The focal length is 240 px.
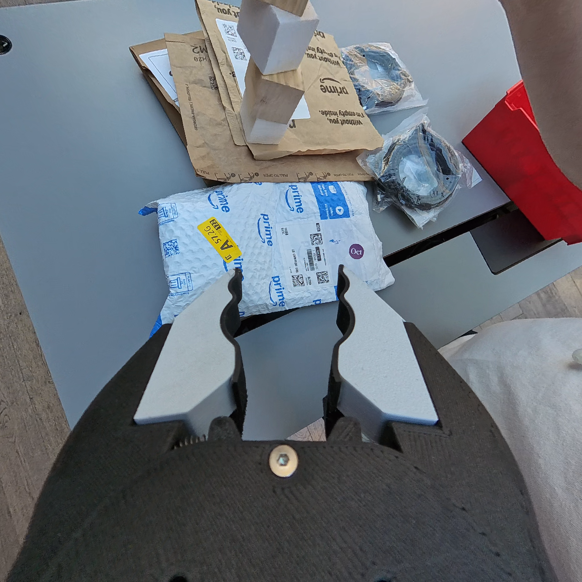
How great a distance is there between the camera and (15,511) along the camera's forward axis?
0.929 meters

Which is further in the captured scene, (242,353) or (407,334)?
(242,353)

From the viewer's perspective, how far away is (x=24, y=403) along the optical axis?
0.991 meters

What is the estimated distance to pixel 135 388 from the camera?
69 millimetres

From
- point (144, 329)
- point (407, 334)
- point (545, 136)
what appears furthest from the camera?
point (144, 329)

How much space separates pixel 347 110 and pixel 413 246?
265mm

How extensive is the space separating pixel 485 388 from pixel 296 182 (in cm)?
35.5

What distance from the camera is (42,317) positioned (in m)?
0.311

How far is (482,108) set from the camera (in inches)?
20.51

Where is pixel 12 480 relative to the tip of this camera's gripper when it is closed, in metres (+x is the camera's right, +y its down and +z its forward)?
(-1.075, 0.746, 0.791)

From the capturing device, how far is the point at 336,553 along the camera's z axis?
1.54 inches

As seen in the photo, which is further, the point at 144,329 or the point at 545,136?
the point at 144,329

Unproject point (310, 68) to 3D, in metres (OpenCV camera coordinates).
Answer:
(0.032, -0.362, 0.398)

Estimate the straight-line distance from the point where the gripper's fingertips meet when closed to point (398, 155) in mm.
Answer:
388

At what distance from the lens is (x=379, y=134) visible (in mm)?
421

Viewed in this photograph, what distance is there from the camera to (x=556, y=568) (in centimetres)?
16.7

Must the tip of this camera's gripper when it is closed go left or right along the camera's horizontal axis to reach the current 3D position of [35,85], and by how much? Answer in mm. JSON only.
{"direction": "left", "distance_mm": 373}

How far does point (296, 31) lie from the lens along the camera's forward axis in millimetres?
213

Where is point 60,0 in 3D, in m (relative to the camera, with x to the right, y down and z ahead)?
(-1.243, -1.564, 1.315)

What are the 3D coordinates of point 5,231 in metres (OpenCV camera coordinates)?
(-0.374, -0.078, 0.319)

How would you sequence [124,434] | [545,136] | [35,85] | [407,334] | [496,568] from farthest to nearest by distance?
[35,85] > [545,136] > [407,334] > [124,434] > [496,568]

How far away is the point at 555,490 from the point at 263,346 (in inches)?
12.01

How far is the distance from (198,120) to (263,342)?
0.314 metres

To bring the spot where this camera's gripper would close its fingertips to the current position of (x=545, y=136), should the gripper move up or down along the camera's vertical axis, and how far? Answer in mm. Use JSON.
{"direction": "up", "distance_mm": 128}

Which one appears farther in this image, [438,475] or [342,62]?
[342,62]

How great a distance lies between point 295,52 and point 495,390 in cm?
39.5

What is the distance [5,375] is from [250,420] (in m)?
1.301
